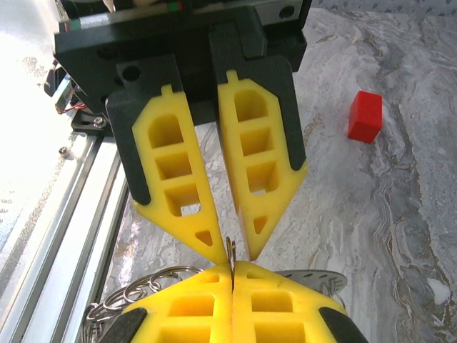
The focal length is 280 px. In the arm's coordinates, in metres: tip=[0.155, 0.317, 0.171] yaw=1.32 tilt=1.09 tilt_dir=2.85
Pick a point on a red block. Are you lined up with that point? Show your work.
Red block: at (365, 117)
Spot straight below the gripper: (215, 337)
Gap right in the image ~ 0.169 m
Gap up in the image ~ 0.218 m
Image right, in the arm's axes = (cos(yaw), sin(yaw)) = (cos(1.32), sin(1.32)) = (0.248, 0.969)
Image up, in the arm's axes = (-sin(yaw), cos(yaw)) = (-0.969, 0.248)
Move = gap right * image right + gap up * image up = 0.169 * (0.248, 0.969) + 0.218 * (-0.969, 0.248) = (-0.169, 0.218) m
Goal = tip + move = (0.155, 0.317) + (-0.169, 0.218) = (-0.014, 0.535) m
Distance to move = sqrt((-0.169)**2 + 0.218**2) = 0.276 m
Lined up (within 0.02 m)? 0.276 >= 0.02, so no
